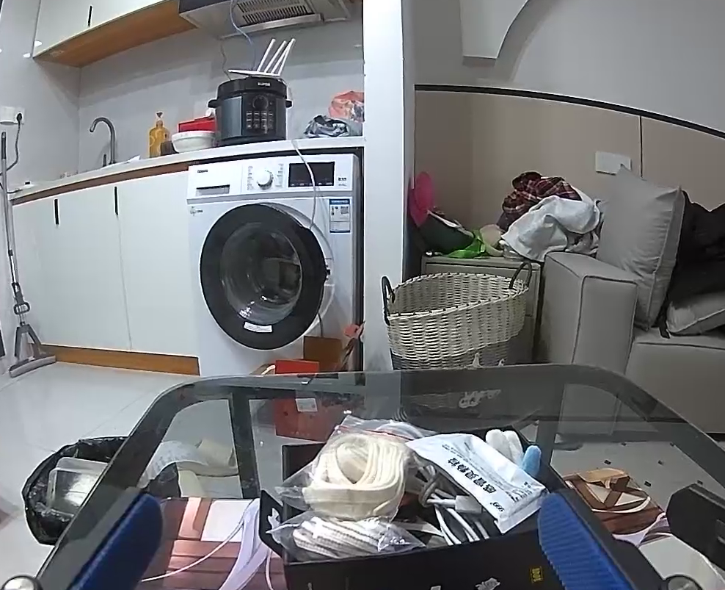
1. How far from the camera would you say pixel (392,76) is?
Approx. 1.33 m.
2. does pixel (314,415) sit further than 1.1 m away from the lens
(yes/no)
No.
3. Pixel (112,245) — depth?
Approx. 1.67 m.
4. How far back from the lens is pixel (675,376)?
Approx. 1.11 m.
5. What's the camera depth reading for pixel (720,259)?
Approx. 1.11 m.
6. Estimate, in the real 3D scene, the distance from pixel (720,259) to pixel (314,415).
Approx. 1.37 m.
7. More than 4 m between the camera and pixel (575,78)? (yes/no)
No.
